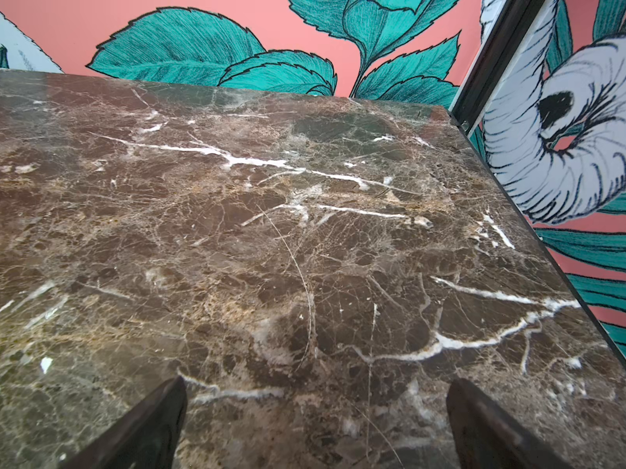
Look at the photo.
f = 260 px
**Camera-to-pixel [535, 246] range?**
235 millimeters.

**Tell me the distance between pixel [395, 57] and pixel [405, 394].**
393 millimeters.

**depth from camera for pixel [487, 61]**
372 millimeters.

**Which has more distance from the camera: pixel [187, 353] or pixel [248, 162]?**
Pixel [248, 162].

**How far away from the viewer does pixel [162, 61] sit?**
344 millimeters.

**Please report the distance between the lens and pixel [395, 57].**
372 millimeters.

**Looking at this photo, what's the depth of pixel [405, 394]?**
150 millimeters.

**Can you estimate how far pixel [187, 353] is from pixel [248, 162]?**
169 millimeters.

